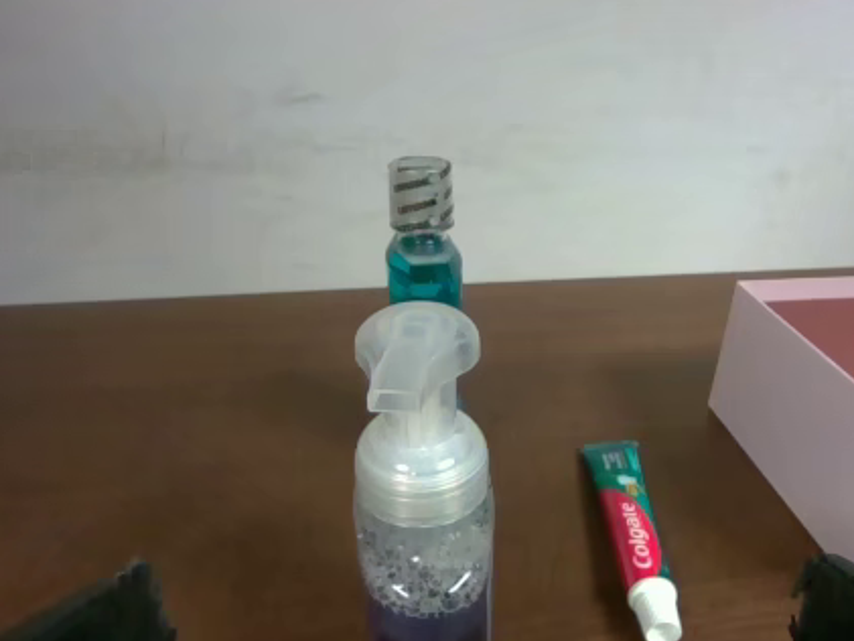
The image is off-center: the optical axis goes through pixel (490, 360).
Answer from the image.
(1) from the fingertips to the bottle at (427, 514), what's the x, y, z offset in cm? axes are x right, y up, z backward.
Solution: (-1.6, -0.8, -8.3)
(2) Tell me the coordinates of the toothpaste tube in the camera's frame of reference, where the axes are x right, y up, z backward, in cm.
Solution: (7.0, -5.5, -37.6)
